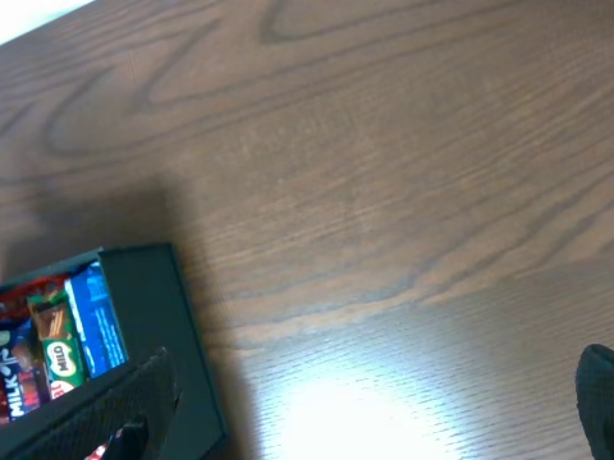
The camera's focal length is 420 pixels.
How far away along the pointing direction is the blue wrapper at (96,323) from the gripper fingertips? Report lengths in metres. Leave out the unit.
0.17
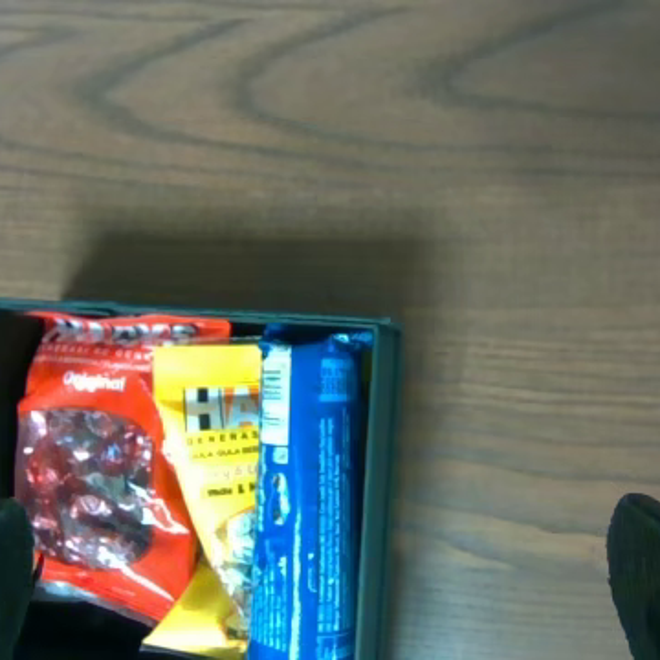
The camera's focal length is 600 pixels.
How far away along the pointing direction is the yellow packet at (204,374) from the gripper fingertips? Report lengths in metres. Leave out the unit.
0.17
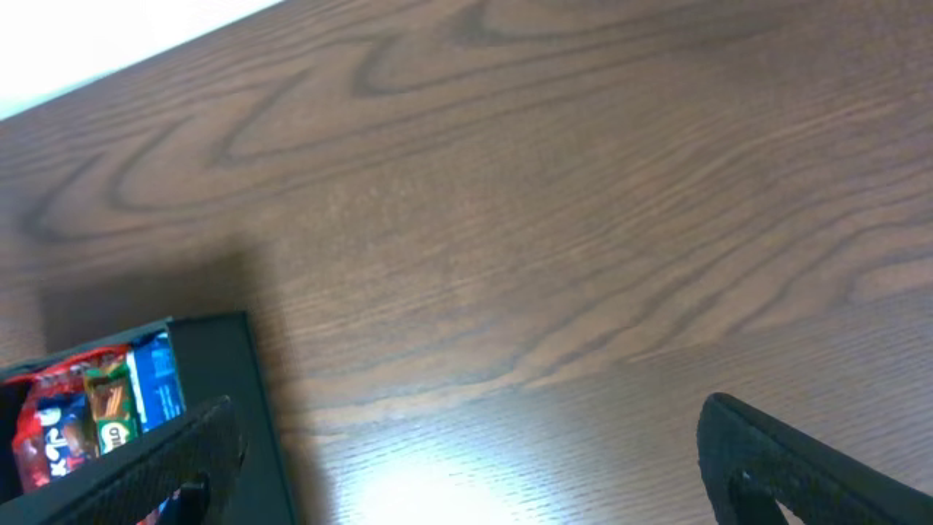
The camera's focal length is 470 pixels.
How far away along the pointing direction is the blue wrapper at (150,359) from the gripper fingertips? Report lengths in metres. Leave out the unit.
0.18
